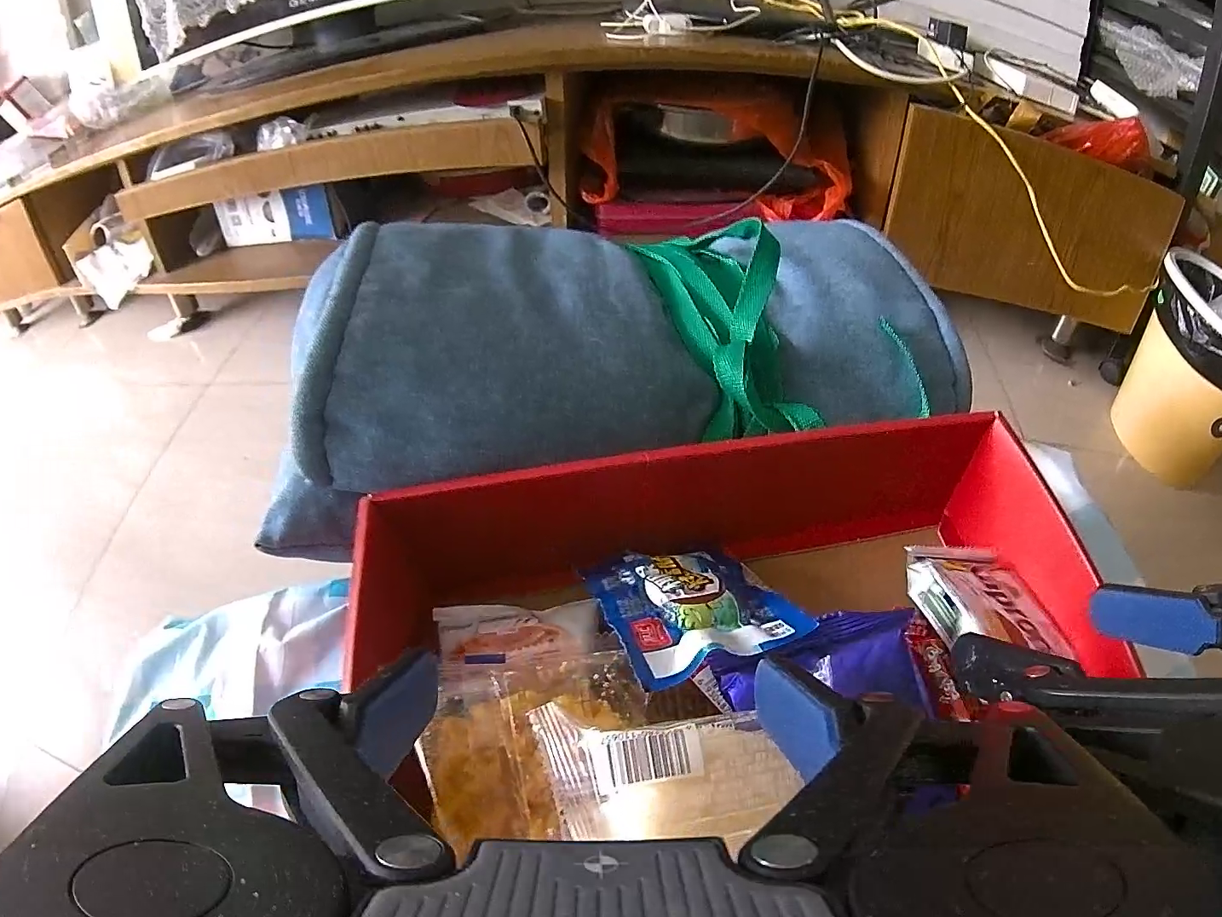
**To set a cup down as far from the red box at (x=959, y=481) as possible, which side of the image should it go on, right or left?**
Left

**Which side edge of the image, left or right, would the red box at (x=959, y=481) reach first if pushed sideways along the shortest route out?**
Right

